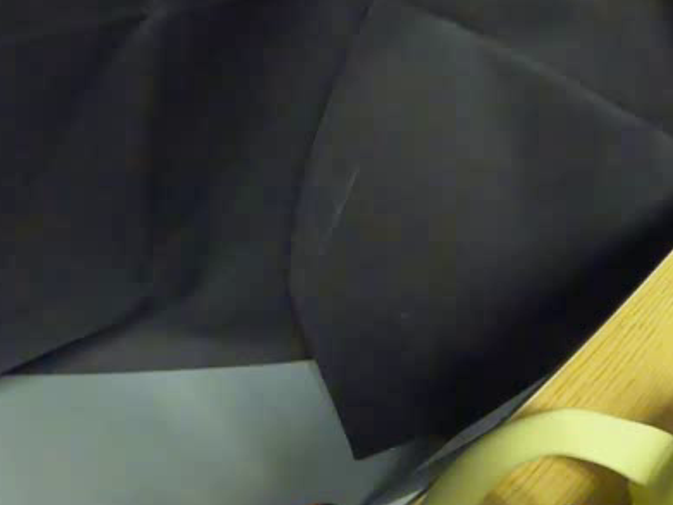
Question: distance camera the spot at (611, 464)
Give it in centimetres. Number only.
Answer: 17.3

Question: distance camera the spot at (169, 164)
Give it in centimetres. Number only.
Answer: 49.6

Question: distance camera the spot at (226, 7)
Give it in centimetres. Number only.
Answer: 39.4

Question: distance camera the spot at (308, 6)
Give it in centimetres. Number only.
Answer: 41.4

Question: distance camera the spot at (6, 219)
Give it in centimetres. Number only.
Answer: 43.6

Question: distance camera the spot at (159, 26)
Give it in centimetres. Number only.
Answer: 38.7

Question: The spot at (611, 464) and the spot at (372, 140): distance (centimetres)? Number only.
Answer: 39.9

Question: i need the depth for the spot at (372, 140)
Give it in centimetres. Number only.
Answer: 50.6

